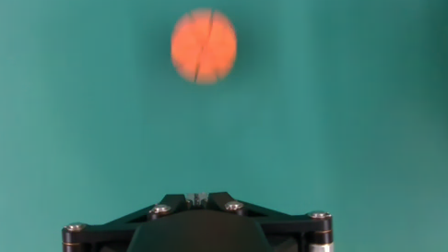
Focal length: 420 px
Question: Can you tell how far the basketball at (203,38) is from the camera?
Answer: 0.37 m

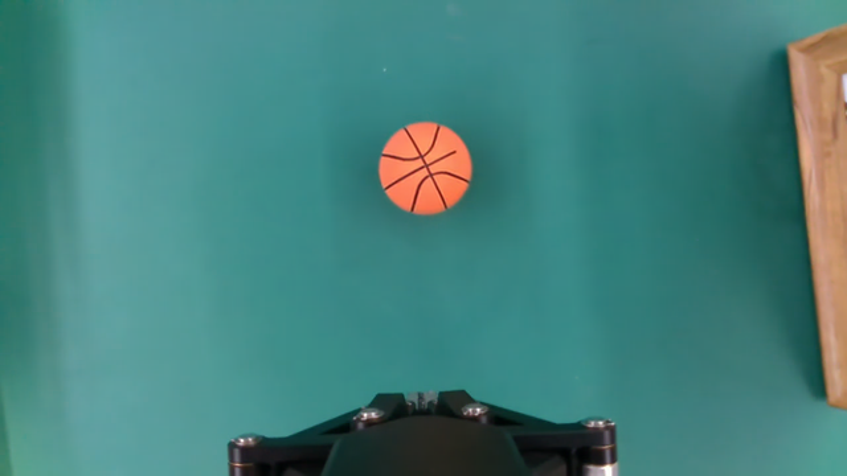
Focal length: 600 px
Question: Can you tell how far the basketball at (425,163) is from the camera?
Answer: 0.37 m

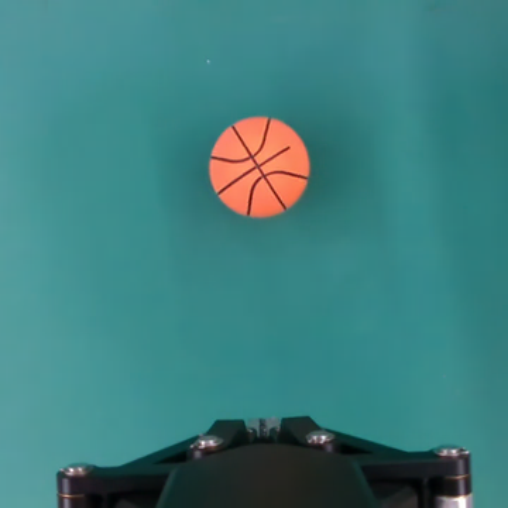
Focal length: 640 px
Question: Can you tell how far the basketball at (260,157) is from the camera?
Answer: 0.36 m

